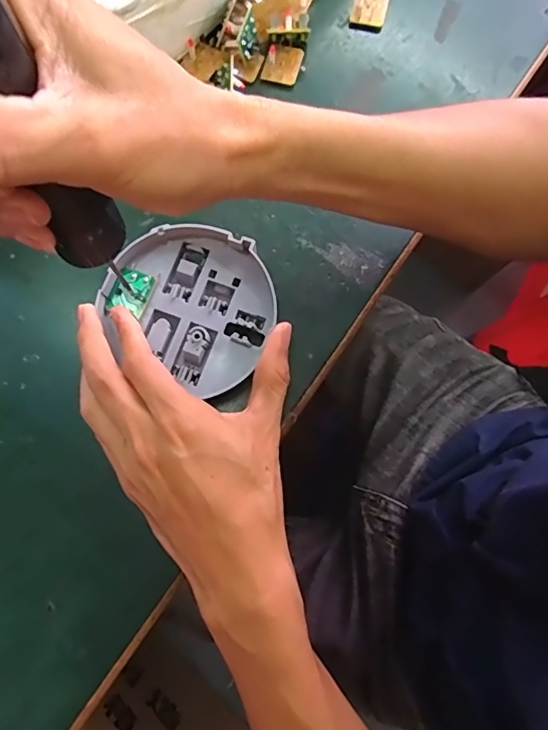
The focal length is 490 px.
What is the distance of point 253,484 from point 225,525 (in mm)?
24

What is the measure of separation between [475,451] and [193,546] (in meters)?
0.312

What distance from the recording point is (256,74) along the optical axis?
0.336 metres

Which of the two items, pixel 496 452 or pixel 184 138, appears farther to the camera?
pixel 496 452

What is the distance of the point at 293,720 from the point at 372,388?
33.8 cm

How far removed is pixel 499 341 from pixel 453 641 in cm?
79.5

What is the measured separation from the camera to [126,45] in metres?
0.141

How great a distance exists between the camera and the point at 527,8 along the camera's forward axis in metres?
0.351

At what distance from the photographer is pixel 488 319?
103.3 centimetres

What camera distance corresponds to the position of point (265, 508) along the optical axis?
25.1cm

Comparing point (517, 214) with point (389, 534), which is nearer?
point (517, 214)

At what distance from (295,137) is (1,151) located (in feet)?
0.351

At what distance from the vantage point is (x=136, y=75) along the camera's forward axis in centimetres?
14.2

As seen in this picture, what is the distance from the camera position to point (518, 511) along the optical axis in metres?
0.349

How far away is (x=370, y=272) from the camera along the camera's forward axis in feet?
1.027

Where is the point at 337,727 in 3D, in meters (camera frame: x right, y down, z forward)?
(0.032, 0.182, 0.256)

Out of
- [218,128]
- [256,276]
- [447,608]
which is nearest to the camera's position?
[218,128]

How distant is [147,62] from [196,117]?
2.1 centimetres

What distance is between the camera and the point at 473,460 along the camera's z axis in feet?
1.514

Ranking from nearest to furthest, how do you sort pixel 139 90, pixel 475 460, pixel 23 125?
pixel 23 125
pixel 139 90
pixel 475 460

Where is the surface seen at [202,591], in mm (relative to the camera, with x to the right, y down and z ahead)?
(-36, 115, 253)

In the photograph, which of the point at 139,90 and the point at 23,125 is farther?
the point at 139,90

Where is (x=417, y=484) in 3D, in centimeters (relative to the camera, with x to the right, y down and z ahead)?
(13.9, 11.6, 48.5)
